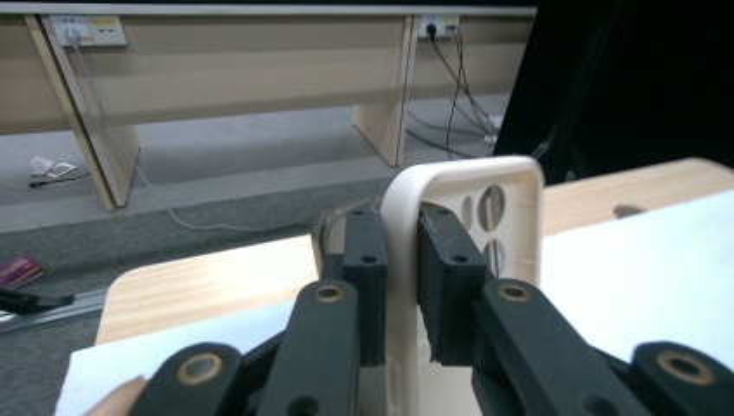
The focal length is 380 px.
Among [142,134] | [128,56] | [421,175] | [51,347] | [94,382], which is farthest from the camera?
[142,134]

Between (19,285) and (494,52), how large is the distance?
1960 millimetres

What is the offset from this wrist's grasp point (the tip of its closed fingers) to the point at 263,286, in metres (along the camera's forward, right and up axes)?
(0.217, -0.100, -0.062)

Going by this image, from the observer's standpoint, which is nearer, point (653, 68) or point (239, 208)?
point (653, 68)

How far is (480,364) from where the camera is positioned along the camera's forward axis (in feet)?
0.240

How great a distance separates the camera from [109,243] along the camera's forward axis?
4.453ft

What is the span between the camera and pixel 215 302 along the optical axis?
1.031 feet

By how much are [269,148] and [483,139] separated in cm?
116.5

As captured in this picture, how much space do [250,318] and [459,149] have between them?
1.821m

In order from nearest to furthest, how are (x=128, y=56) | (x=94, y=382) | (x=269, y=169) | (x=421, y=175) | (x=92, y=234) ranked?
(x=421, y=175)
(x=94, y=382)
(x=128, y=56)
(x=92, y=234)
(x=269, y=169)

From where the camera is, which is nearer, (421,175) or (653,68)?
(421,175)

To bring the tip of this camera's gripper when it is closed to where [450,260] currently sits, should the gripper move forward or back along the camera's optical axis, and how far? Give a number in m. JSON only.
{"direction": "back", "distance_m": 0.036}

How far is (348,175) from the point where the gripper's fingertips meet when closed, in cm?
168.5

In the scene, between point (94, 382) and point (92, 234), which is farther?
point (92, 234)

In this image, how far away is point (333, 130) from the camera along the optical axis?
2189 mm

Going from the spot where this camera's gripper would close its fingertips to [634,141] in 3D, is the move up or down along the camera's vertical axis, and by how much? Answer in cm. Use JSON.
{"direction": "up", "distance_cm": 22.5}

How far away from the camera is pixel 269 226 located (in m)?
1.461

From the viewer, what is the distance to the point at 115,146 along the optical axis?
1.509 m

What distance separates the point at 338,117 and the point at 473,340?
7.792 feet

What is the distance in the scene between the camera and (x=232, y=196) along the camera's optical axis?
1.607m

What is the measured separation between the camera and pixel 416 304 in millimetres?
101

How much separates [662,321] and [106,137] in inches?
66.32

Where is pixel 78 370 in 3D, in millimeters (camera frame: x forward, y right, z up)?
(240, -185, -104)

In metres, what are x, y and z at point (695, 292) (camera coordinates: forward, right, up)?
(0.318, 0.281, -0.071)

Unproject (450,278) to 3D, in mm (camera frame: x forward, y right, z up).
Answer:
(77, 17, -14)

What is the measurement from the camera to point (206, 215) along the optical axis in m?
1.497

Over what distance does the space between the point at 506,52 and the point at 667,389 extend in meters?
1.847
